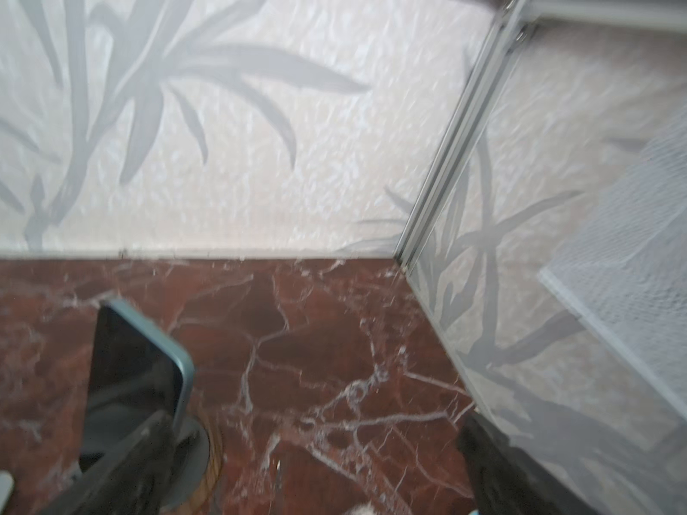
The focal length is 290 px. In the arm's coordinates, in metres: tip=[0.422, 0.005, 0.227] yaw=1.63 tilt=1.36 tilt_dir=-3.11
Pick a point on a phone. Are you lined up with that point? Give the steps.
Phone: at (129, 370)
Spot straight below the gripper: below the picture
Error right in the picture ≈ -0.094 m
Error up in the picture ≈ 0.050 m
Picture right, in the arm's axes = (cos(yaw), sin(yaw)) = (cos(1.63), sin(1.63)) = (-0.059, 0.998)
Picture up, in the arm's axes = (-sin(yaw), cos(yaw)) = (-0.998, -0.059)
Move = error right · picture right + error up · picture up = -0.094 · (-0.059, 0.998) + 0.050 · (-0.998, -0.059) = (-0.044, -0.097) m
Goal = tip + move = (0.422, 0.005) + (-0.044, -0.097) = (0.378, -0.092) m
Length of the move = √((-0.044)² + (-0.097)²) = 0.107 m
Lined up (within 0.02 m)? 0.107 ≥ 0.02, so no
